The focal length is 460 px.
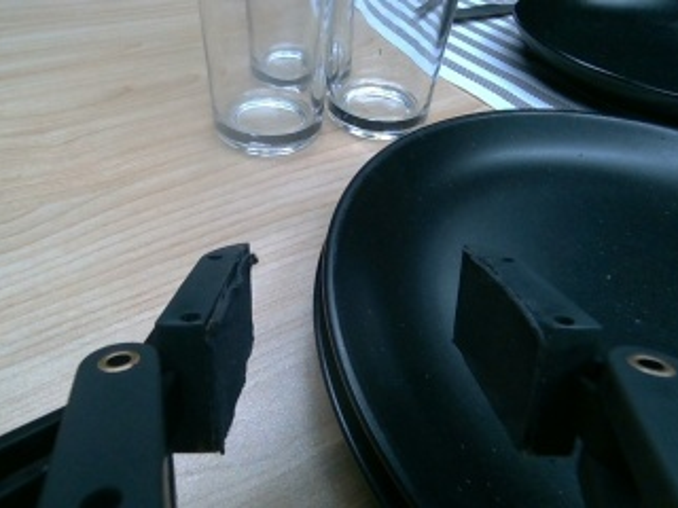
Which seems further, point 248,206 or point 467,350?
point 248,206

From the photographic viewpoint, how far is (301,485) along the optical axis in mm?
124

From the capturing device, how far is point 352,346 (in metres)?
0.114

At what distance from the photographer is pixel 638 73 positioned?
0.331 metres

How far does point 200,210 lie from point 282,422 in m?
0.103

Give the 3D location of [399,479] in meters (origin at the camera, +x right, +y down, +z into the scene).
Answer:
(0.012, 0.045, 0.093)

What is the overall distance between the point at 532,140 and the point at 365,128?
0.083 meters

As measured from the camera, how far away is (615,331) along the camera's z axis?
15.2cm

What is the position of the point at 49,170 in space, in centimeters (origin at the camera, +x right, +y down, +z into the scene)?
(-13.6, -3.9, 20.8)

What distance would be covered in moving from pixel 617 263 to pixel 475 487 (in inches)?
4.42

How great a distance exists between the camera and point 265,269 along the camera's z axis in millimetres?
178

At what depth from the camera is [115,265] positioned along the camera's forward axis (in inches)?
6.75

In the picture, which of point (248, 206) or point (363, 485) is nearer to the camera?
point (363, 485)

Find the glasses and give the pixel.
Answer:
(274, 73)

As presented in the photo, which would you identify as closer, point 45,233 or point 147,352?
point 147,352

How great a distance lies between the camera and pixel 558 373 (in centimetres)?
7.3

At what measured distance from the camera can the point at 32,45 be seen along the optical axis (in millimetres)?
299

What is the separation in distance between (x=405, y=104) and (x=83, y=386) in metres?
0.214
